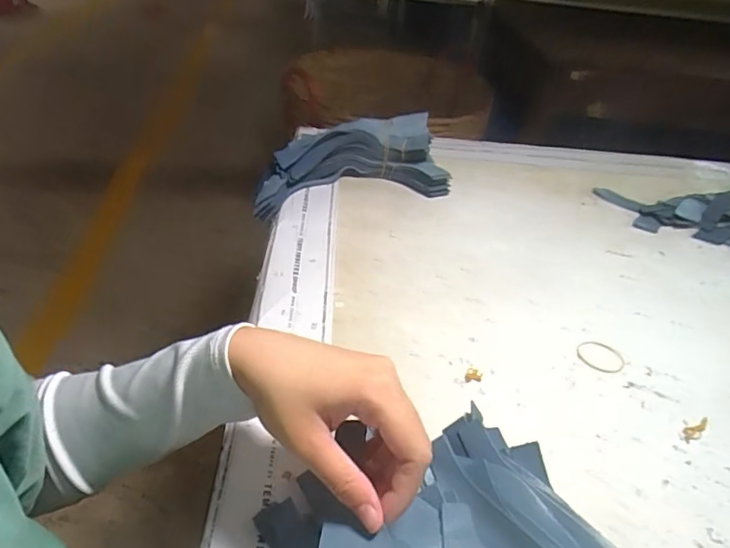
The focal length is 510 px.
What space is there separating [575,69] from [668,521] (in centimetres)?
153.4

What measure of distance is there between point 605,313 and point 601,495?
0.201 m

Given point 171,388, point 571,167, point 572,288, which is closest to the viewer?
point 171,388

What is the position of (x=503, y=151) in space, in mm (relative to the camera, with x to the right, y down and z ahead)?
(210, -185, 778)

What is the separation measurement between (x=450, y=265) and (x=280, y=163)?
9.58 inches

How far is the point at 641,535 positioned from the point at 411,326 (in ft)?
0.732

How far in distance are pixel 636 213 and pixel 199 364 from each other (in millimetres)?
595

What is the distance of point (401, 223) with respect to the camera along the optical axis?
58.7 centimetres

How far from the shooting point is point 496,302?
19.76 inches

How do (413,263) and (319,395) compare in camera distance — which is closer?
(319,395)

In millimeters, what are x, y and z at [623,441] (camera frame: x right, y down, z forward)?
(196, 127, 392)

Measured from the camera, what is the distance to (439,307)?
1.601ft

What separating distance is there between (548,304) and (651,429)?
0.144 metres

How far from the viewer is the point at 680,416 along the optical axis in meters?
0.415

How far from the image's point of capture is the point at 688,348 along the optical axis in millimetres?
479

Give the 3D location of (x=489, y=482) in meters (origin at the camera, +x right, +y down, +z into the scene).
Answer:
(0.077, 0.131, 0.320)

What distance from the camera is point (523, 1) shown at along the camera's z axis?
2.266 meters

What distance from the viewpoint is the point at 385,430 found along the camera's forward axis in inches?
10.09

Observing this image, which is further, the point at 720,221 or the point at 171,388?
the point at 720,221

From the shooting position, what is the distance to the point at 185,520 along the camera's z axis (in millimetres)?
1085

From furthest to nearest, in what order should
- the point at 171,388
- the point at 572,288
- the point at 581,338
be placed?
1. the point at 572,288
2. the point at 581,338
3. the point at 171,388

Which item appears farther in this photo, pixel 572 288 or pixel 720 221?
pixel 720 221

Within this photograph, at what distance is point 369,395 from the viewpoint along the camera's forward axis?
0.840 ft
